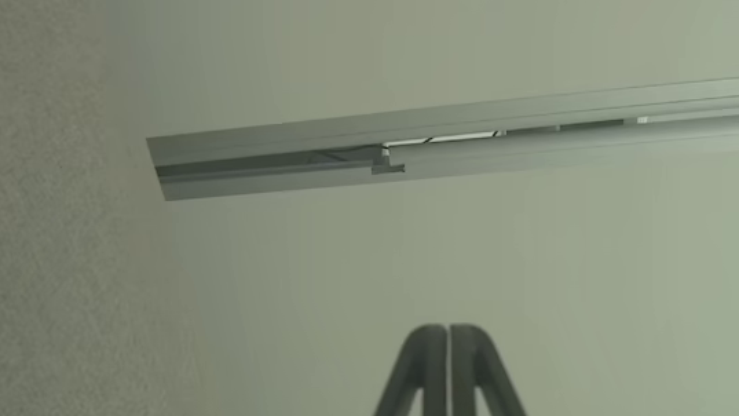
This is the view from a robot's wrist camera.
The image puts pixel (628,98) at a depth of 673 millimeters.
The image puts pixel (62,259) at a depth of 281 millimeters.
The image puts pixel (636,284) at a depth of 729 millimeters.
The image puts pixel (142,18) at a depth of 681 millimeters.
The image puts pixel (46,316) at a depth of 261 millimeters.
